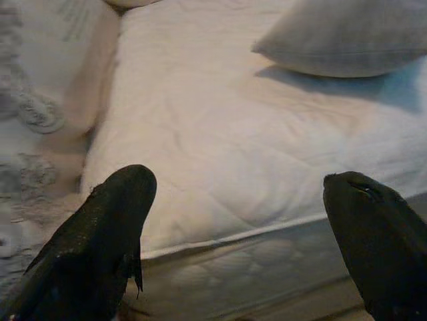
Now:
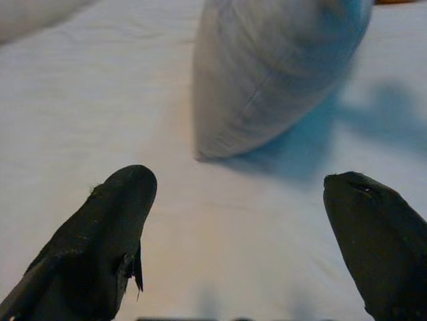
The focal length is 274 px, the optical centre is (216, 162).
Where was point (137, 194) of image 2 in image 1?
on the gripper
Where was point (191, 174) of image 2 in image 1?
[232, 83]
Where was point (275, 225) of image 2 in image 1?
[271, 110]
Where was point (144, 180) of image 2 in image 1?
on the gripper
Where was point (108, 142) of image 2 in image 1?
[189, 63]
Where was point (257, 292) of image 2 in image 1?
[246, 136]
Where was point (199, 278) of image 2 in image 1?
[217, 126]
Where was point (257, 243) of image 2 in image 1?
[256, 117]
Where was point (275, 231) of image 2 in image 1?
[270, 113]
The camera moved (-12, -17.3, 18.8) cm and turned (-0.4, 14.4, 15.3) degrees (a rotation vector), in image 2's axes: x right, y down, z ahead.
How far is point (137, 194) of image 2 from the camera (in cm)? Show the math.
Match in image 1: it moves with the camera, so can't triangulate
Estimated depth ≈ 8.5 cm
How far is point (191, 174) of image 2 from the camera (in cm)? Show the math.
Match in image 1: (232, 83)
Lens distortion: small
With the camera's turn undone = (232, 83) rotated by (0.4, -14.4, -15.3) degrees = (141, 87)
Shift in y = 87 - 174 = -87 px
Pixels from centre = 87 - 162 = -75 px
Depth = (focal length × move down - pixels from centre × move ahead) / shift = (274 × (-17.3) - (-75) × 18.8) / (-87) = (-4740.2 - (-1410)) / (-87) = -3330.2 / (-87) = 38.3 cm
